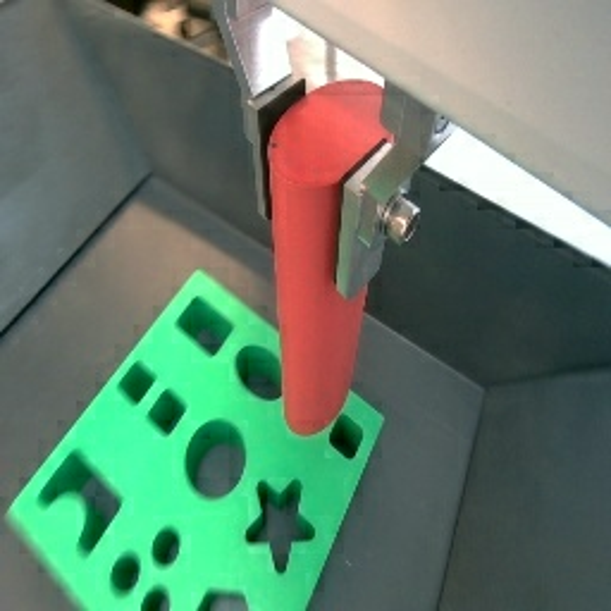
- Estimate depth: the point at (x=249, y=196).
- 46.7 cm
- please estimate depth for the point at (x=602, y=301)
- 32.1 cm
- I'm trying to figure out if the point at (x=442, y=426) or the point at (x=151, y=495) is closer to the camera. Which?
- The point at (x=151, y=495)
- what is distance of the point at (x=461, y=488) to the camera
- 37.2 cm
- Is the point at (x=94, y=32) more than 82 cm from where the picture was taken?
- Nope
